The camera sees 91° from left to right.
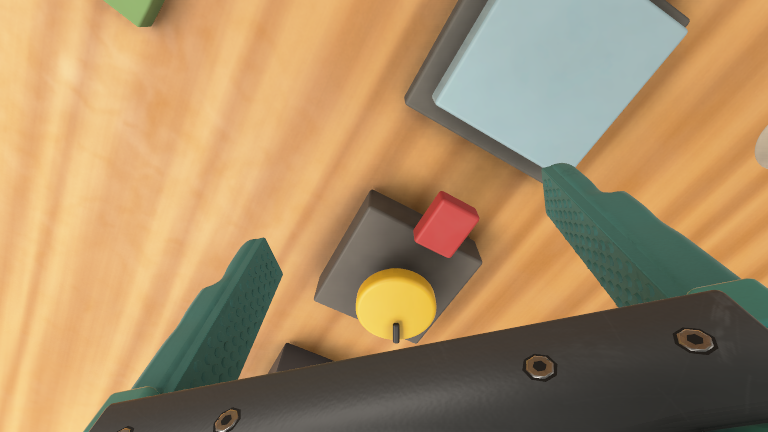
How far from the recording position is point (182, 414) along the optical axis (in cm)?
6.6

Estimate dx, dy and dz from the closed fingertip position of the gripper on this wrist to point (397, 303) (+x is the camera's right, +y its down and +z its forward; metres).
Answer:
(0.004, 0.070, 0.168)

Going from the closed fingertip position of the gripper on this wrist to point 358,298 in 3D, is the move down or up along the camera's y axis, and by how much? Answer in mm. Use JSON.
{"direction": "down", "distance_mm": 66}

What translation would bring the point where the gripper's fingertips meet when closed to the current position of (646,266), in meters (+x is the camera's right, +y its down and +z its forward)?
(0.051, 0.007, -0.069)

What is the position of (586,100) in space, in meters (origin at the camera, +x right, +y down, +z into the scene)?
(0.142, -0.081, 0.265)

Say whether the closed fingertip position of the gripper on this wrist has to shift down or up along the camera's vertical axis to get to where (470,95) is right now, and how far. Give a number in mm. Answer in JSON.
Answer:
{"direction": "up", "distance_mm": 88}

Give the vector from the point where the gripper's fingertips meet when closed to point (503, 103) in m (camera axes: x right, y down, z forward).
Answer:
(0.077, -0.083, 0.115)

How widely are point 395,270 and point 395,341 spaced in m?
0.07

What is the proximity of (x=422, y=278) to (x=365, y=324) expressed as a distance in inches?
2.56

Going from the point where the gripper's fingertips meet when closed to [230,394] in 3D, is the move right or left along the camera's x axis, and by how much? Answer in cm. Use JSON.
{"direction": "left", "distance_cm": 3.4}

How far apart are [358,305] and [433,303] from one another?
0.209ft

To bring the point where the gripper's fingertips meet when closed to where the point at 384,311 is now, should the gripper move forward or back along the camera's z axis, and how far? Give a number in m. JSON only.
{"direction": "forward", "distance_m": 0.172}

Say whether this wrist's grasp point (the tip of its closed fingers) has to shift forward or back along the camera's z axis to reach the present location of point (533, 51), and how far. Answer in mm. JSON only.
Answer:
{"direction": "forward", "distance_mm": 99}

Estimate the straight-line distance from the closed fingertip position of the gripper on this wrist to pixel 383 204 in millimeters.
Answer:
189

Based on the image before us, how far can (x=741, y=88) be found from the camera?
313 millimetres

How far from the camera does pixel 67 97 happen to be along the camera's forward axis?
0.32 m

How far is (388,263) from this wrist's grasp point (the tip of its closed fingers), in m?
0.20

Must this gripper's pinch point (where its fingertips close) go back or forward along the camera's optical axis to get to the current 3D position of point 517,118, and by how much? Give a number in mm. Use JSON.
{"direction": "forward", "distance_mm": 120}

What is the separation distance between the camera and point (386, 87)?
31.6 centimetres

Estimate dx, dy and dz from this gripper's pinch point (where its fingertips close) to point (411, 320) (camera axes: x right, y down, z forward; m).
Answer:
(0.017, 0.087, 0.177)
